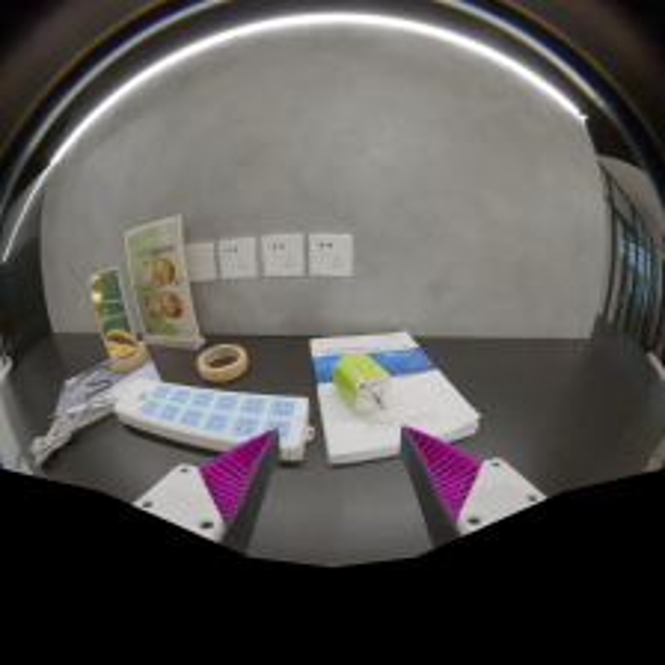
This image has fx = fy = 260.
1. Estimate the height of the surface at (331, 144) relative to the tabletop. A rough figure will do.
428 mm
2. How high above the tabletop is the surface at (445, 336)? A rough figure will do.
0 mm
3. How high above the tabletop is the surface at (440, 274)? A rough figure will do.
153 mm
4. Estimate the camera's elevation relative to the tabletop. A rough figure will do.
272 mm
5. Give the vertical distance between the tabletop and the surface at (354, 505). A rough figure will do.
0 mm
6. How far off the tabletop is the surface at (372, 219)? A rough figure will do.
263 mm
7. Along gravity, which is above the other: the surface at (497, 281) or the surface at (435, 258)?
the surface at (435, 258)
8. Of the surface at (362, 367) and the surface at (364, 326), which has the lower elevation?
the surface at (364, 326)
